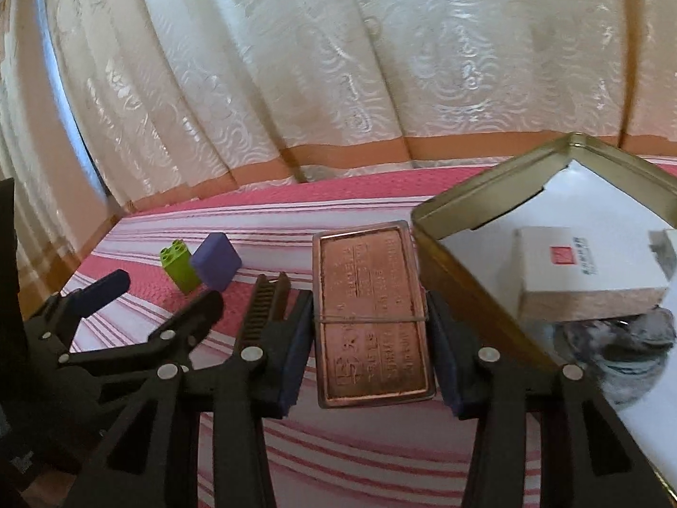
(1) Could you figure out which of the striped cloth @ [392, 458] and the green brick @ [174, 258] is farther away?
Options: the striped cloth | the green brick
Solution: the green brick
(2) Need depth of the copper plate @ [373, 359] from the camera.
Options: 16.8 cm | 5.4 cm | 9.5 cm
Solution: 9.5 cm
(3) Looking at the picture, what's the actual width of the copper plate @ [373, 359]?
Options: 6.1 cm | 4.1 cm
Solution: 4.1 cm
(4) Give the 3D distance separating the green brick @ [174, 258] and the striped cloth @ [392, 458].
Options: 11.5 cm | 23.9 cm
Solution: 23.9 cm
